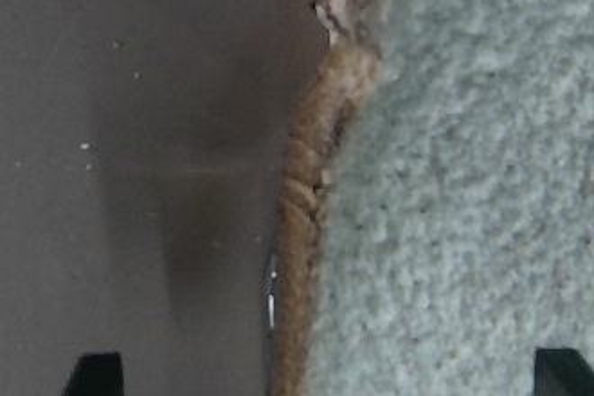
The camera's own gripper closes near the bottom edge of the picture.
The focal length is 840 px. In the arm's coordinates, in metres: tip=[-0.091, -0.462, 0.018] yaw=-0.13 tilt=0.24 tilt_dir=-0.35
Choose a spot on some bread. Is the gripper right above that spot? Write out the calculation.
Bread: pixel (544, 148)
Spot straight below the gripper: (324, 382)
Gap right in the image ~ 0.043 m
Gap up in the image ~ 0.043 m
Image right, in the arm's axes = (cos(yaw), sin(yaw)) = (cos(-0.13), sin(-0.13)) = (0.992, -0.130)
Image up, in the arm's axes = (-sin(yaw), cos(yaw)) = (0.130, 0.992)
Move = gap right * image right + gap up * image up = 0.043 * (0.992, -0.130) + 0.043 * (0.130, 0.992) = (0.048, 0.037) m
New position = tip + move = (-0.091, -0.462) + (0.048, 0.037) = (-0.043, -0.425) m
Distance to move = sqrt(0.048**2 + 0.037**2) = 0.061 m
Lined up (within 0.02 m)? 0.061 >= 0.02, so no
